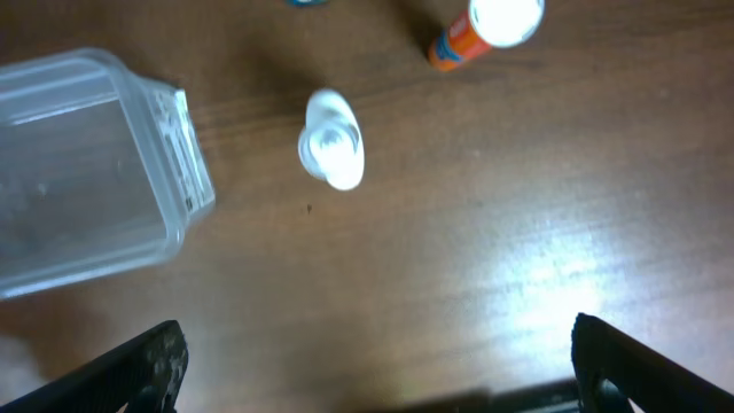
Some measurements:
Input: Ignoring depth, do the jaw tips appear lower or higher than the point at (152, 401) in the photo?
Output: higher
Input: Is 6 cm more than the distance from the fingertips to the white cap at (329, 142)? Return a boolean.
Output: false
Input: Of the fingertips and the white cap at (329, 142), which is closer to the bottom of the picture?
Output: the fingertips
